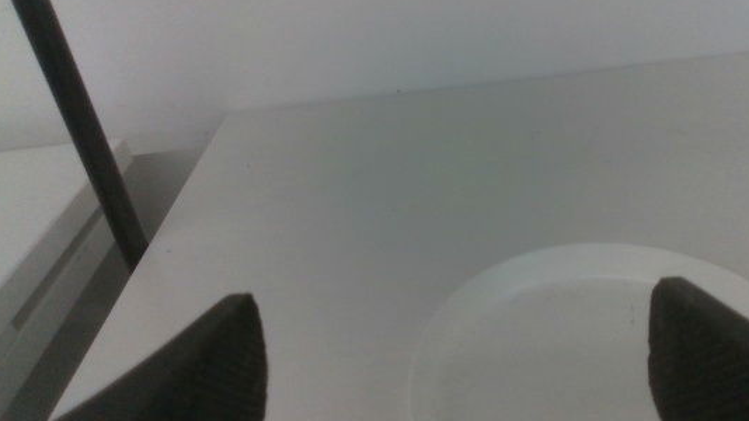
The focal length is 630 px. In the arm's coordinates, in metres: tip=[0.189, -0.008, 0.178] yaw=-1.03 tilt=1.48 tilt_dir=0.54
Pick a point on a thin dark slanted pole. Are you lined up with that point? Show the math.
Thin dark slanted pole: at (70, 93)
Going straight down, the gripper lands: below the image
Error right in the image ≈ -0.239 m
Error up in the image ≈ 0.290 m
Image right, in the arm's axes = (cos(yaw), sin(yaw)) = (cos(-1.03), sin(-1.03)) = (0.515, -0.857)
Image up, in the arm's axes = (-sin(yaw), cos(yaw)) = (0.857, 0.515)
Move = error right * image right + error up * image up = -0.239 * (0.515, -0.857) + 0.290 * (0.857, 0.515) = (0.125, 0.354) m
Target = tip + move = (0.189, -0.008) + (0.125, 0.354) = (0.314, 0.346) m
Distance to move = sqrt(0.125^2 + 0.354^2) = 0.375 m
Lined up (within 0.02 m)? 0.375 >= 0.02, so no
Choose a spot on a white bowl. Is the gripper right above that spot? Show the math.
White bowl: at (609, 316)
Going straight down, the gripper lands: below the image
Error right in the image ≈ 0.071 m
Error up in the image ≈ 0.169 m
Image right, in the arm's axes = (cos(yaw), sin(yaw)) = (cos(-1.03), sin(-1.03)) = (0.515, -0.857)
Image up, in the arm's axes = (-sin(yaw), cos(yaw)) = (0.857, 0.515)
Move = error right * image right + error up * image up = 0.071 * (0.515, -0.857) + 0.169 * (0.857, 0.515) = (0.181, 0.026) m
Target = tip + move = (0.189, -0.008) + (0.181, 0.026) = (0.370, 0.018) m
Distance to move = sqrt(0.181^2 + 0.026^2) = 0.183 m
Lined up (within 0.02 m)? 0.183 >= 0.02, so no
